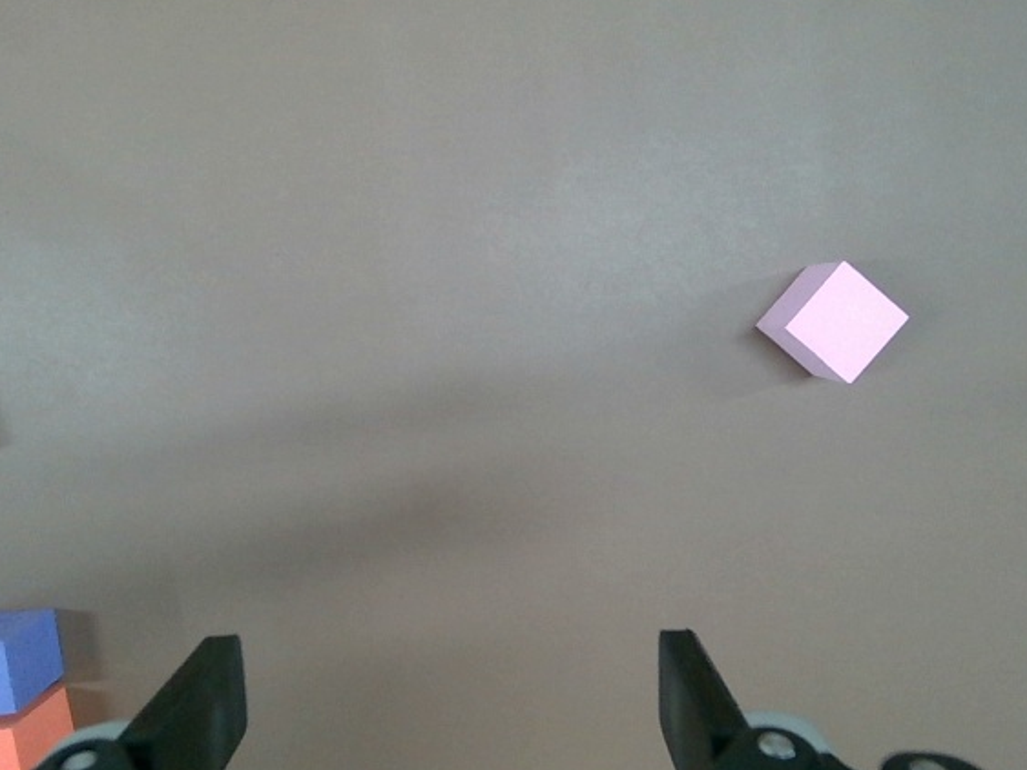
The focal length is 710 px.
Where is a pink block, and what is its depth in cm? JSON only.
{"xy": [834, 322], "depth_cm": 47.2}
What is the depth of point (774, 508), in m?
0.554
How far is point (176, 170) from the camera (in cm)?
54.9
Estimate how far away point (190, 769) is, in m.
0.123
